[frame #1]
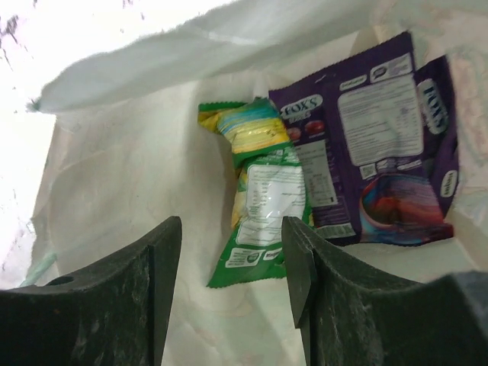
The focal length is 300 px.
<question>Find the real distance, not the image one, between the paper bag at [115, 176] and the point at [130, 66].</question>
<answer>3.4 in</answer>
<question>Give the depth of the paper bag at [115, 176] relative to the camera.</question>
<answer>8.3 in</answer>
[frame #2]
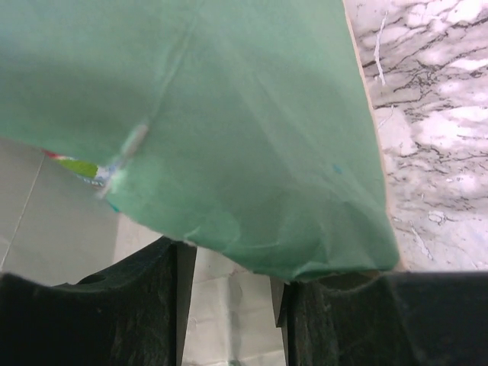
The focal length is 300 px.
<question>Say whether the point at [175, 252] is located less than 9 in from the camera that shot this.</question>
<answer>yes</answer>
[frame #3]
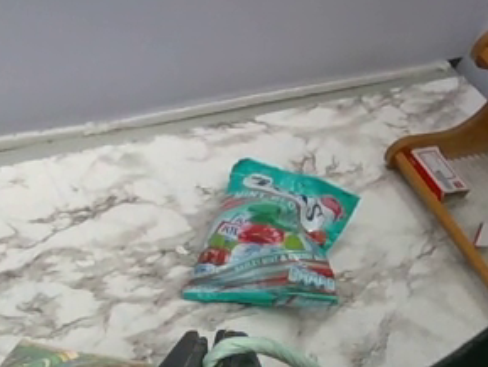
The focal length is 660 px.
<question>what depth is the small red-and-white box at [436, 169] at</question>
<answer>28.4 in</answer>
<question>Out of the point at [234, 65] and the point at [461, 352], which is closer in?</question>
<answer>the point at [461, 352]</answer>
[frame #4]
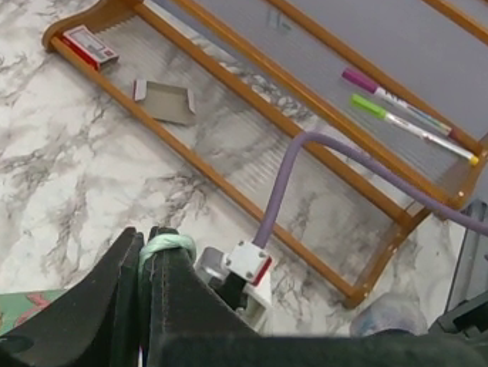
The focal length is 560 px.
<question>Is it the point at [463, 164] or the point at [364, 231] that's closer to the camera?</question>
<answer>the point at [463, 164]</answer>
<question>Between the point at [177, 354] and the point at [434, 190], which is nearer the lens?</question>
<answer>the point at [177, 354]</answer>
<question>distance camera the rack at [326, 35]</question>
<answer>26.1 in</answer>
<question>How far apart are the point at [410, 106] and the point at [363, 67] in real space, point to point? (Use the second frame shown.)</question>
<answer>1.5 in</answer>
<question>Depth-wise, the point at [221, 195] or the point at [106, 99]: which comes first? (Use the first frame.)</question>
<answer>the point at [106, 99]</answer>
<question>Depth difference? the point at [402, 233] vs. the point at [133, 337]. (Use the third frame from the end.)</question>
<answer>4.5 in</answer>
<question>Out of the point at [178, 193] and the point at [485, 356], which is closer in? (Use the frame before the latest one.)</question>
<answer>the point at [485, 356]</answer>
